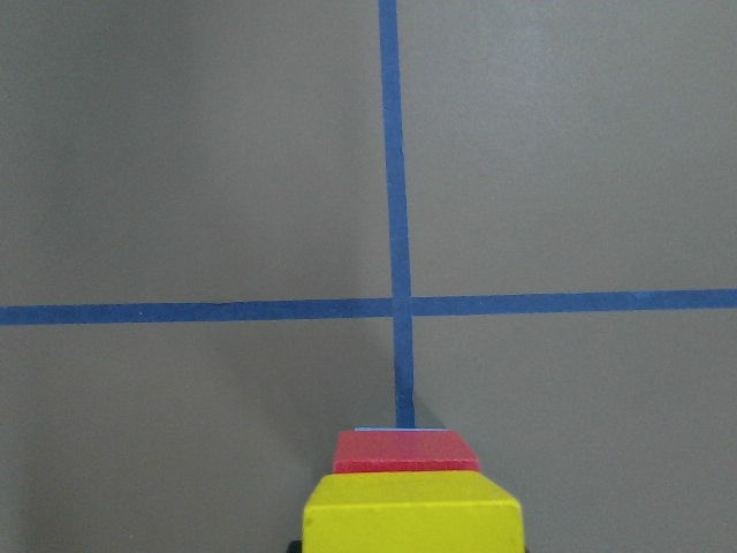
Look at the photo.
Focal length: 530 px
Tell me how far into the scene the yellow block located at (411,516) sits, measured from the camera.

14.8cm

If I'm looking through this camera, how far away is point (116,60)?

29.2cm

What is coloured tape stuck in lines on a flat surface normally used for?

It is normally used to mark out areas or positions.

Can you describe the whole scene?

A plain grey surface fills most of the view, with two blue lines crossing on it. At the bottom, a yellow block is in front of a red one, with a thin strip of blue just visible beyond the red. The rest of the surface is empty.

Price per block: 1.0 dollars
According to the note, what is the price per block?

1.0 dollars

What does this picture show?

It shows brightly coloured block-like objects at the bottom edge of a grey surface marked with crossing blue lines.

